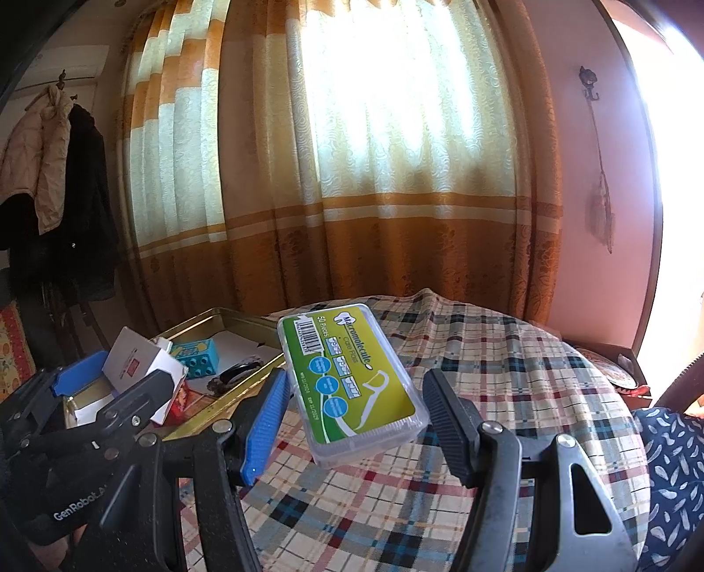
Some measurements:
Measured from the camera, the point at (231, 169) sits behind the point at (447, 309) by 249 mm.
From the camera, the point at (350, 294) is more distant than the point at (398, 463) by 592 mm.
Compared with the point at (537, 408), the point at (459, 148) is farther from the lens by 367 mm.
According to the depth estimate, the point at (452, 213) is 593 mm from the camera.
